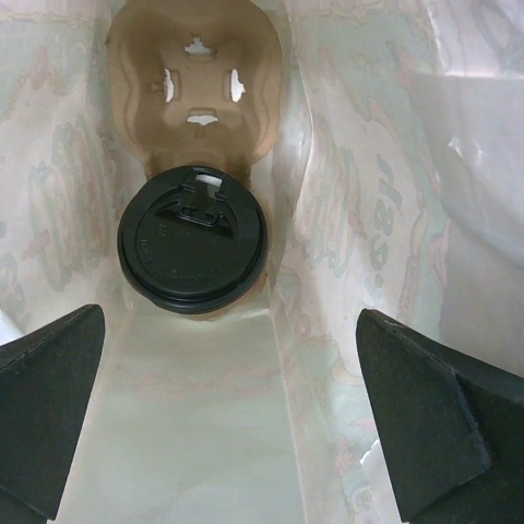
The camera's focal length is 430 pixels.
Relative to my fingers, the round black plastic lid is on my left.
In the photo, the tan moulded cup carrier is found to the left of the gripper.
